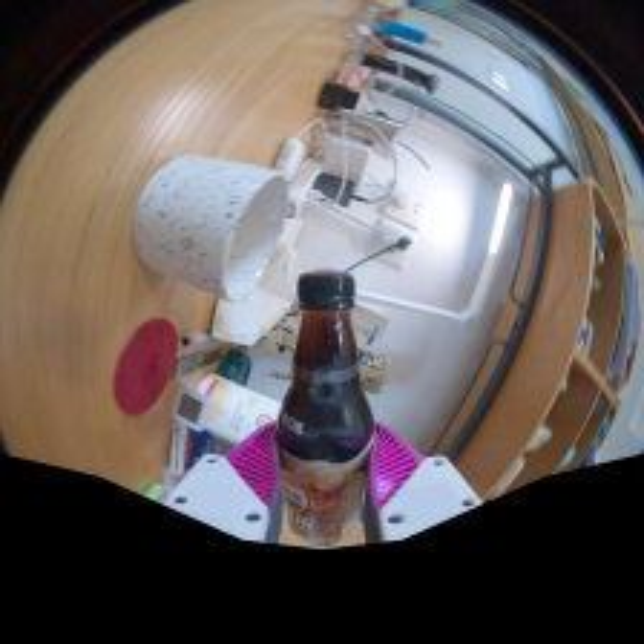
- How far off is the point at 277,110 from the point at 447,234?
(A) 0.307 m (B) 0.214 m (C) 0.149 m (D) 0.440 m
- (D) 0.440 m
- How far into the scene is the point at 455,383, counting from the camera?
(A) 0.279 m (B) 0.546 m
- (B) 0.546 m
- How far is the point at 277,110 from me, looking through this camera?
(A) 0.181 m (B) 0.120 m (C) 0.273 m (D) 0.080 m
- (A) 0.181 m
